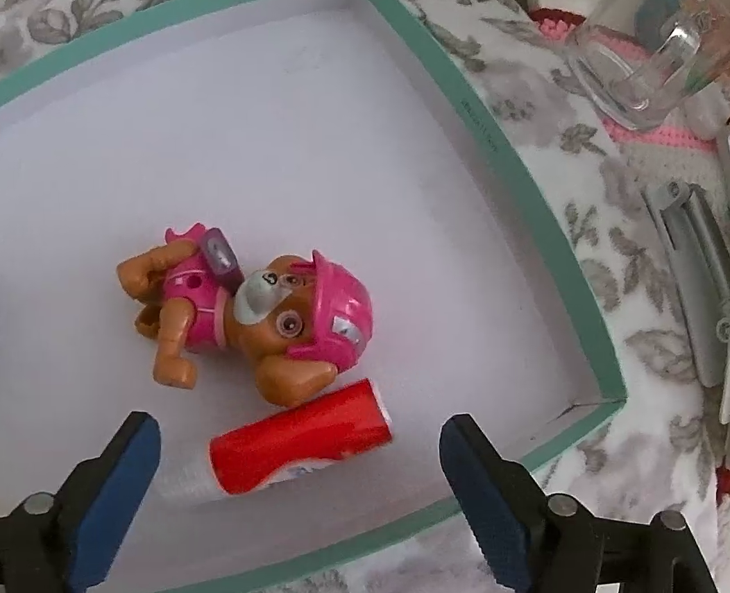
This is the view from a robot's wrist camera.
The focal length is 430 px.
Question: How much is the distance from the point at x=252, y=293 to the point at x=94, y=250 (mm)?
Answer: It's about 84 millimetres.

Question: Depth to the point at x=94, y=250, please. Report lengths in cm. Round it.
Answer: The point at x=94, y=250 sits about 14 centimetres away.

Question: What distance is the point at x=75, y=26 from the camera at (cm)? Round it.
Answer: Somewhere near 18 centimetres.

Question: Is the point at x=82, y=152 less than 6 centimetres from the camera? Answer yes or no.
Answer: No

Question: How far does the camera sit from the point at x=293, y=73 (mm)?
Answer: Maybe 176 millimetres.

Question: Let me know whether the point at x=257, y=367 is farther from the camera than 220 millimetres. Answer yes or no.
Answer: No

